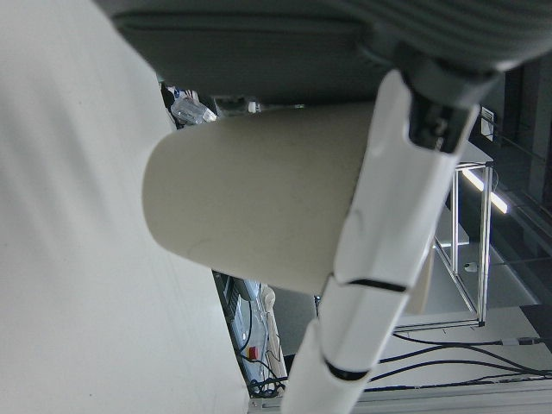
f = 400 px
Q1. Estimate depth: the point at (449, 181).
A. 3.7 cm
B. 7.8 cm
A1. B

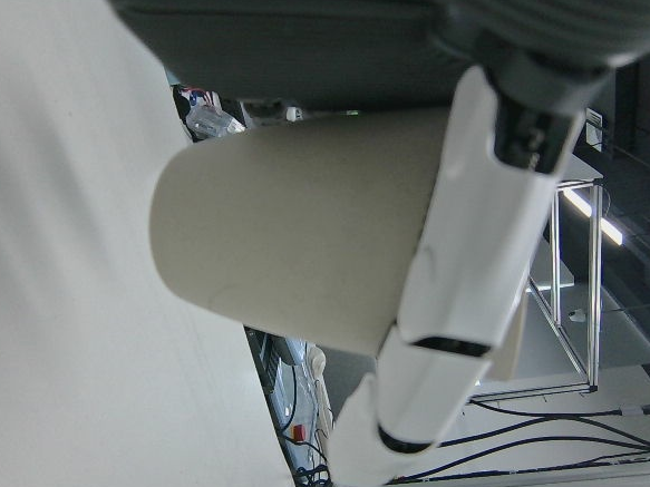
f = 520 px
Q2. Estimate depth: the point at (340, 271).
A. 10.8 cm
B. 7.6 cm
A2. A

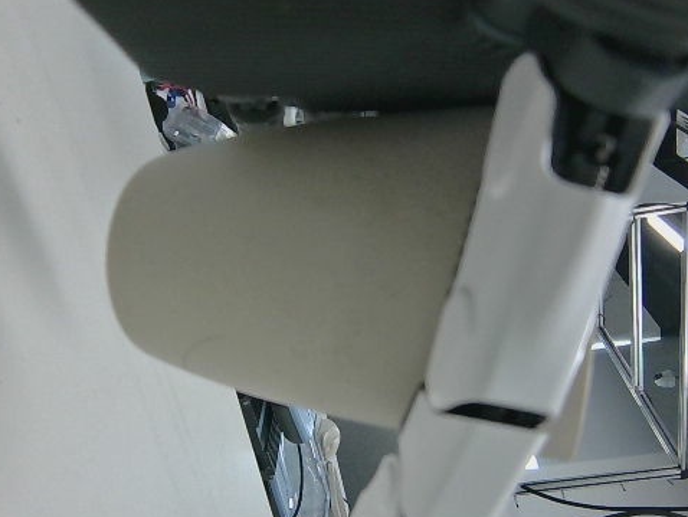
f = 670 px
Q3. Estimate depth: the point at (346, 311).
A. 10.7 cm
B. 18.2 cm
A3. A

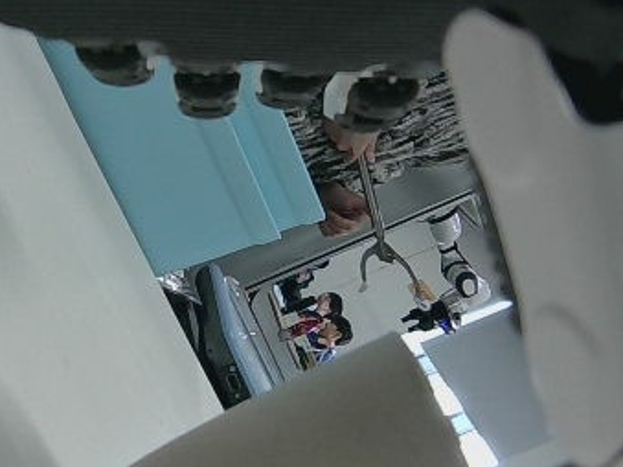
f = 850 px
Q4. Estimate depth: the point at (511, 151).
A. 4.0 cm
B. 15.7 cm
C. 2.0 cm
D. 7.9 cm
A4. D

